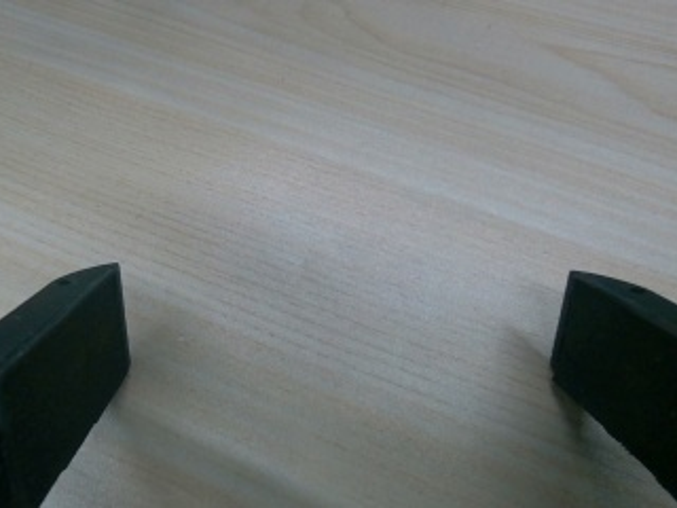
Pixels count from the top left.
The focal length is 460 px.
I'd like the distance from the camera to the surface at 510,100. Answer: about 0.099 meters
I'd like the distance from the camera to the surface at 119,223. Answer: about 0.078 meters
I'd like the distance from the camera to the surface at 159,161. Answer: about 0.084 meters
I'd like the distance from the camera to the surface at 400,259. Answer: about 0.078 meters
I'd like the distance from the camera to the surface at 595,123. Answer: about 0.098 meters
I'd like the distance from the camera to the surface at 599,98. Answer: about 0.101 meters
